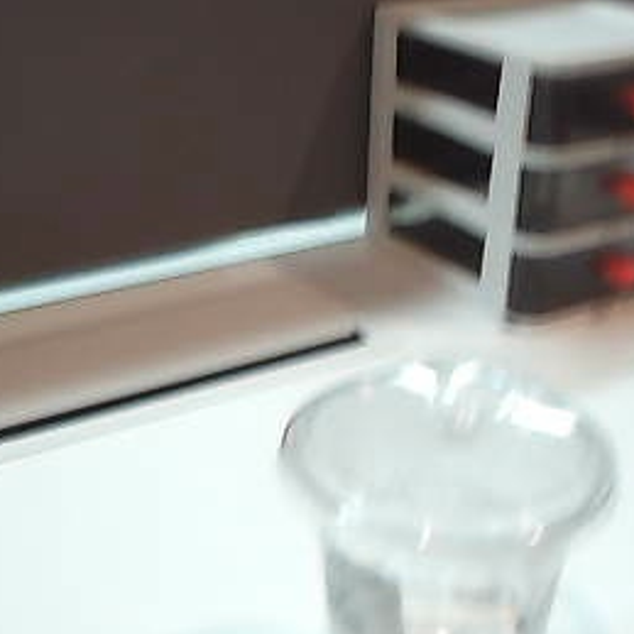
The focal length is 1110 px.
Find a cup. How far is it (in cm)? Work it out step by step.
Position in the image: (449, 476)
Opposite edges: (326, 586), (579, 528)
Apparent size = √((579 - 326)² + (586 - 528)²) = 260 px
True size ≈ 7.4 cm
Distance = focal length × true size / apparent size = 1110 × 7.4 / 260 = 31.6 cm
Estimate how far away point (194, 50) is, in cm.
62.5
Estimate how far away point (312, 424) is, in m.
0.331
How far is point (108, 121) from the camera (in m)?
0.619
